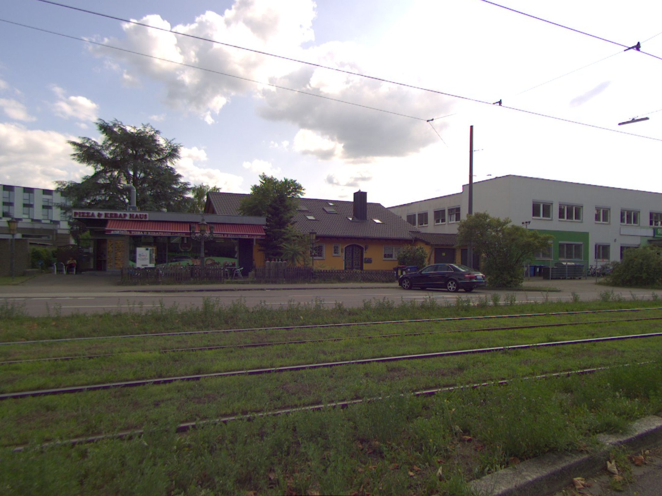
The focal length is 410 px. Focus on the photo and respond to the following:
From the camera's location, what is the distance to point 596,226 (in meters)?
44.0

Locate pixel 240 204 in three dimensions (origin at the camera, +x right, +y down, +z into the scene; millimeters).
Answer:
(-6603, -3051, 29410)

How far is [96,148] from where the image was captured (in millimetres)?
49544

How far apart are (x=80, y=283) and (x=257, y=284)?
8875 mm

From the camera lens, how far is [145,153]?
54984 millimetres

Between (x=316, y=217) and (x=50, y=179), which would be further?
(x=50, y=179)

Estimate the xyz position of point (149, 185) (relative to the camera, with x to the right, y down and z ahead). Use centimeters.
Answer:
(-2208, -723, 4885)

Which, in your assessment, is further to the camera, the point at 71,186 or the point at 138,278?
the point at 71,186

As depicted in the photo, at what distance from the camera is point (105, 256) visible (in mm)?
26787

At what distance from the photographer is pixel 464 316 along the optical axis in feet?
34.1

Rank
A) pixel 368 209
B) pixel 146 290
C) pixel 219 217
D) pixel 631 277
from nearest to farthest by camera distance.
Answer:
pixel 146 290 → pixel 219 217 → pixel 631 277 → pixel 368 209

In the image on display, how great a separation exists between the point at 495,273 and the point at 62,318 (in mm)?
23759

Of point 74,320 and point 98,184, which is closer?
point 74,320

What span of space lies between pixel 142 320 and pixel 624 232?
52443 mm

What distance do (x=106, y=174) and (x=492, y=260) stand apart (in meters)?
44.0

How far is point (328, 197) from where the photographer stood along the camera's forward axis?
43.6 metres

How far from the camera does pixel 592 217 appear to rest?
144 feet

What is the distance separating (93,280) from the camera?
21740 millimetres

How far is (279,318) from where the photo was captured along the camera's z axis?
9160 millimetres

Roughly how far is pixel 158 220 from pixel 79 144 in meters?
32.3

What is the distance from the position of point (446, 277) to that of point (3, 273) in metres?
26.5

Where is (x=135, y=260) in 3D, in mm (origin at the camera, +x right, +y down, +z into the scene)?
(-10459, 635, 21537)

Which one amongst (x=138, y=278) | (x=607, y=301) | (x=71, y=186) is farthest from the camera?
(x=71, y=186)
